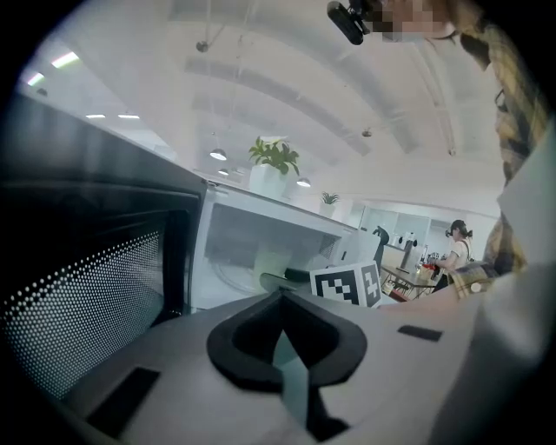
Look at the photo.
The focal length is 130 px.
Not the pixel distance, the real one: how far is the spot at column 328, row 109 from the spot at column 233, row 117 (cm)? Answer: ~264.1 centimetres.
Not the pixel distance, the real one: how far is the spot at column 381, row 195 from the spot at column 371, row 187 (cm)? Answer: ~41.9 centimetres.
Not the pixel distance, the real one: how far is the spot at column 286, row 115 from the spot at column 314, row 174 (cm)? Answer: ~273.6 centimetres.
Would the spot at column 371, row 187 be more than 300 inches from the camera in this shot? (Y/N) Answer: N.
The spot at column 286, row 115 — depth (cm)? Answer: ~284.3 centimetres.
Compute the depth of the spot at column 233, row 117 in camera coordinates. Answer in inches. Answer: ~122.0 inches.
